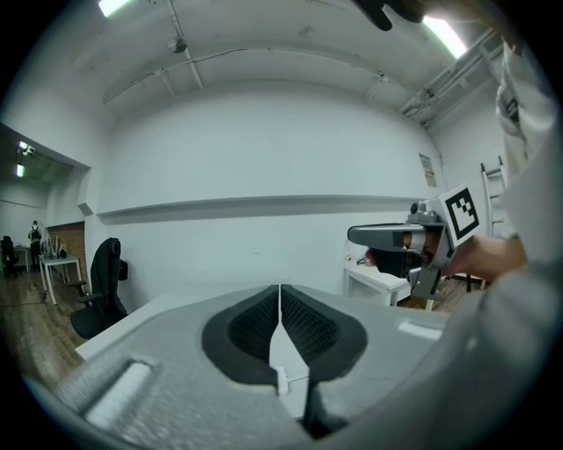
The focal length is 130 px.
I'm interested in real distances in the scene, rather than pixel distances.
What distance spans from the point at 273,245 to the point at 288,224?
24.6cm

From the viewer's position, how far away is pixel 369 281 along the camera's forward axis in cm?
86.5

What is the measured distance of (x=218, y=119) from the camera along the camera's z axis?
1.11m

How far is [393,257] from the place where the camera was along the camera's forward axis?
0.529 ft

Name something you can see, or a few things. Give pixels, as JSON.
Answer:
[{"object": "strip", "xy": [281, 381]}]

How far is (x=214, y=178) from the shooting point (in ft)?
3.53

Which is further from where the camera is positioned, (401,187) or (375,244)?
(401,187)

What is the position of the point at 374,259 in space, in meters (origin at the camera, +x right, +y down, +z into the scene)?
(0.152, 0.060, 0.186)

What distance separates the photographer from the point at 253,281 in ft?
3.87

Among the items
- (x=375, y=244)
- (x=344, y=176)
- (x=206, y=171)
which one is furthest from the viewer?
(x=344, y=176)

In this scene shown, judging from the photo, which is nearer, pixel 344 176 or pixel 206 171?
pixel 206 171

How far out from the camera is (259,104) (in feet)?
3.81

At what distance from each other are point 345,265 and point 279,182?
1056 millimetres

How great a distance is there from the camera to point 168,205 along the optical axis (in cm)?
109.4

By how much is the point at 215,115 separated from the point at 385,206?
222.3cm

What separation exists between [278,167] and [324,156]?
467mm

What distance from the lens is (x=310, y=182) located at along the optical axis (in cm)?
114.3

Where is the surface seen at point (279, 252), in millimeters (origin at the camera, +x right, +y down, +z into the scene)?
(-15, 283, 1236)
